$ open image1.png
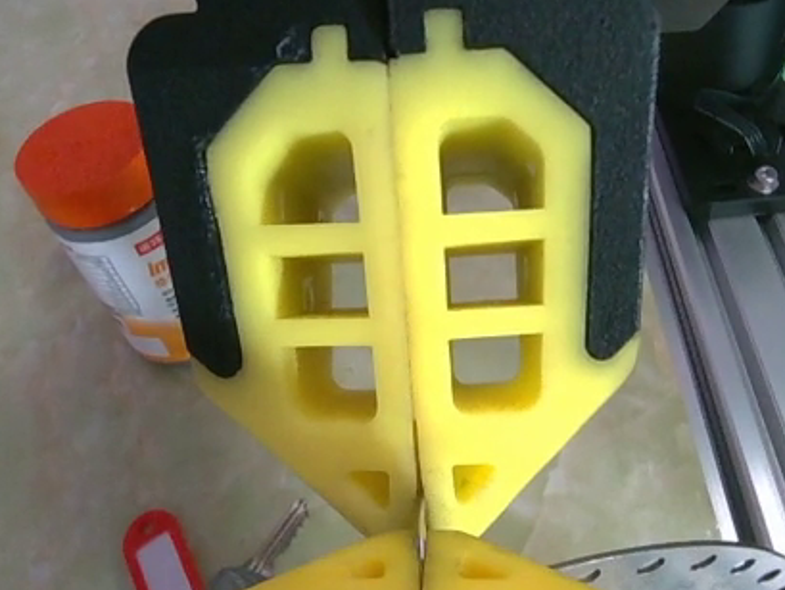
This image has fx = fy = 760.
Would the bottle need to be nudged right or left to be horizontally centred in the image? right
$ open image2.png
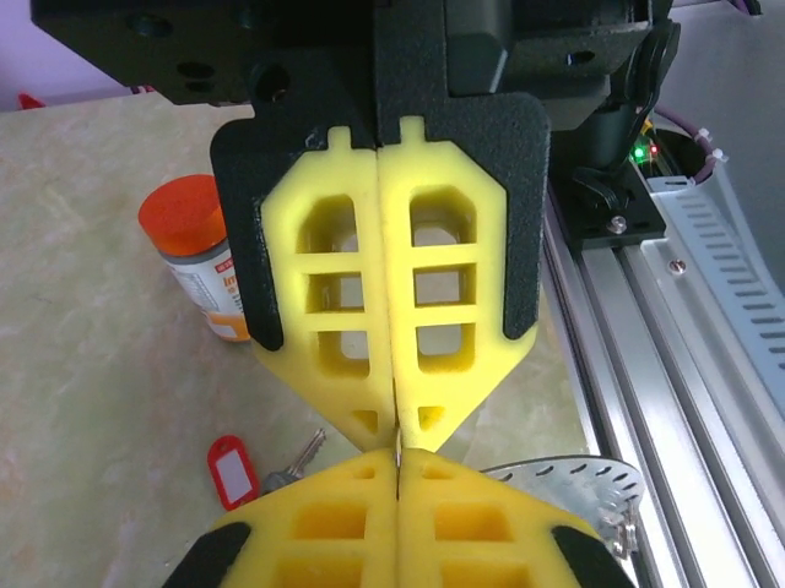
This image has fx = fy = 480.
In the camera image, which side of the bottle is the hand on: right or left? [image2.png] right
